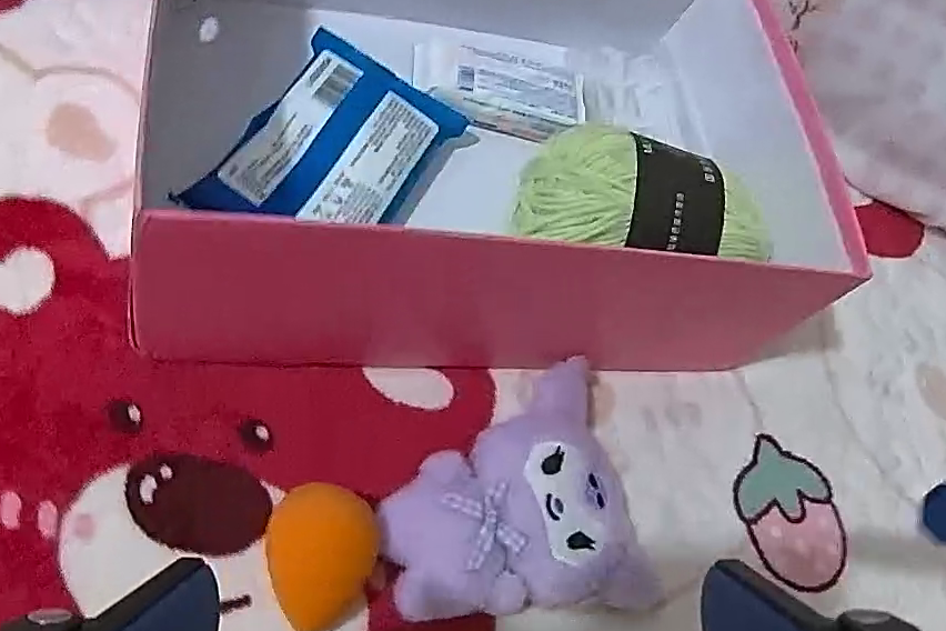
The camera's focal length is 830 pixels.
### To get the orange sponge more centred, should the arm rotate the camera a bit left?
yes

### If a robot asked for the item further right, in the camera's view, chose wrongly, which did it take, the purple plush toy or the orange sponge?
the orange sponge

